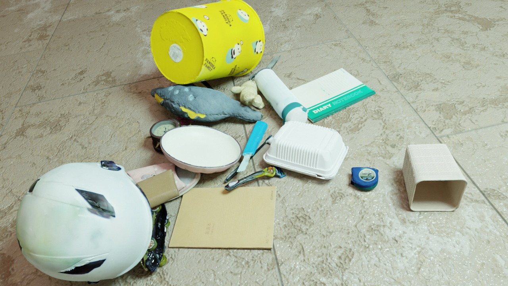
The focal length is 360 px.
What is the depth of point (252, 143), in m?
0.876
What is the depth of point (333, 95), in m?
1.012
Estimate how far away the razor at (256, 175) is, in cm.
81.4
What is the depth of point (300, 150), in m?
0.809
